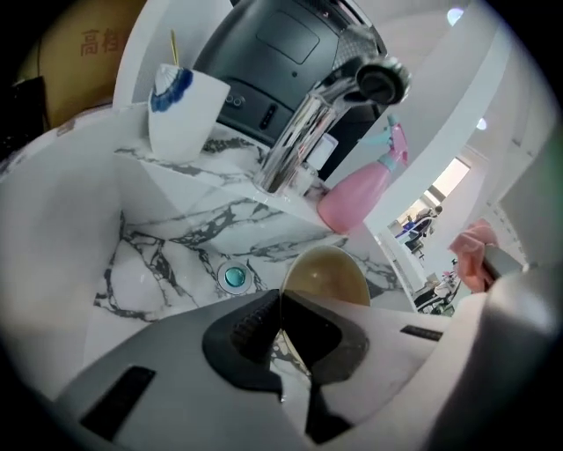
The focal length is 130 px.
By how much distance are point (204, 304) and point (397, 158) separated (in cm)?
37.1

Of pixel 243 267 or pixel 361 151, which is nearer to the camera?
pixel 243 267

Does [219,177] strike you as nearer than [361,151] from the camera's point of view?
Yes

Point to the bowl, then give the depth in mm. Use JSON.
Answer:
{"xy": [332, 275], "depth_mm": 140}

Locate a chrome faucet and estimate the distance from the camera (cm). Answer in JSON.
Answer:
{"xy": [327, 112], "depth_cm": 11.7}

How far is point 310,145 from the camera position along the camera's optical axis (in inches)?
5.78

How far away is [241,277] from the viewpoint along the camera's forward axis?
221mm

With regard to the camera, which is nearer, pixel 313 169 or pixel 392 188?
pixel 313 169

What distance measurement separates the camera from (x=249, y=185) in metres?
0.172

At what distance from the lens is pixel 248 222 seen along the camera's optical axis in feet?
0.597

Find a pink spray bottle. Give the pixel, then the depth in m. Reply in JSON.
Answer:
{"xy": [362, 193], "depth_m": 0.189}

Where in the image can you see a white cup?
(183, 107)

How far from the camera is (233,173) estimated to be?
16.9 cm

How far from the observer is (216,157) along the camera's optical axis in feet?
0.567

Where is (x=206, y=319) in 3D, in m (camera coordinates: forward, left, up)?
(0.060, 0.041, -0.053)

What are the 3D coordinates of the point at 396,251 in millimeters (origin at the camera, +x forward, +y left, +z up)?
(544, -590, -130)

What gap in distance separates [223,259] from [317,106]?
10.24 inches

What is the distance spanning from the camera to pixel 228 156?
180 mm

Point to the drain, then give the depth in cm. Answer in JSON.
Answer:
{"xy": [233, 277], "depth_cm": 21.4}

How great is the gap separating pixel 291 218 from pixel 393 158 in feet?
0.629

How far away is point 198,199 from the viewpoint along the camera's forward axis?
0.142 m

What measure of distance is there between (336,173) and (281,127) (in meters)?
0.278
